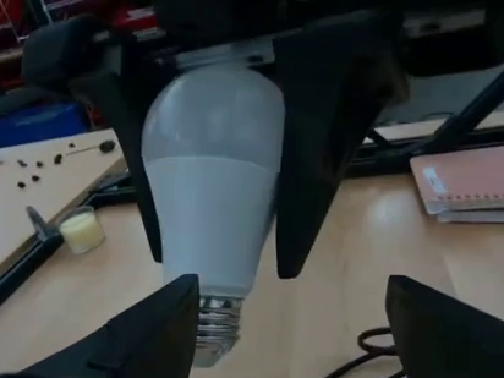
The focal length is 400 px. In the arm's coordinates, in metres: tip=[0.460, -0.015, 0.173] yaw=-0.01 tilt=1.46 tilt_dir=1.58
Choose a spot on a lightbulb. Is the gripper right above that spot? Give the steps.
Lightbulb: pixel (212, 184)
Where the gripper would land: below the image
Error right in the image: about -0.021 m
Error up in the image: about 0.033 m
Image right, in the arm's axes = (cos(yaw), sin(yaw)) = (cos(-0.01), sin(-0.01)) = (1.000, -0.010)
Image up, in the arm's axes = (-sin(yaw), cos(yaw)) = (0.010, 1.000)
Move = error right * image right + error up * image up = -0.021 * (1.000, -0.010) + 0.033 * (0.010, 1.000) = (-0.021, 0.033) m
Goal = tip + move = (0.460, -0.015) + (-0.021, 0.033) = (0.439, 0.018) m
Length of the move = sqrt((-0.021)^2 + 0.033^2) = 0.039 m
Lined up (within 0.02 m)? 0.039 >= 0.02, so no
